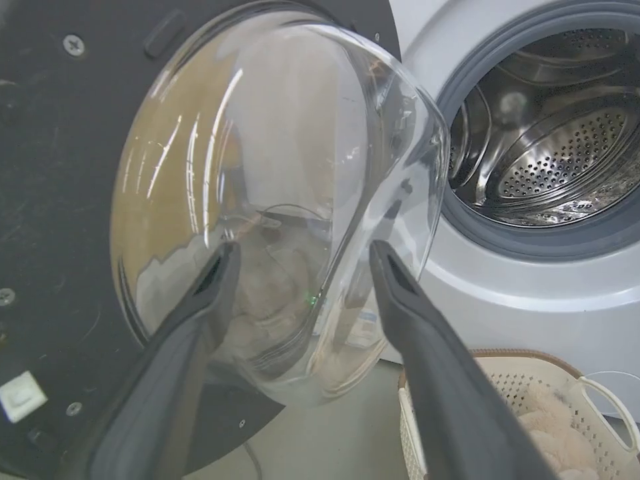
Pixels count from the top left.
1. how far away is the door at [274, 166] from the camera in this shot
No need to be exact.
Approximately 177 millimetres.
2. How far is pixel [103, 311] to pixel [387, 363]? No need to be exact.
Approximately 647 millimetres.
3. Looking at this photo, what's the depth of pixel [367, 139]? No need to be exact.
Approximately 191 millimetres.
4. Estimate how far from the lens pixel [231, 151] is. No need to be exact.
Approximately 169 millimetres.
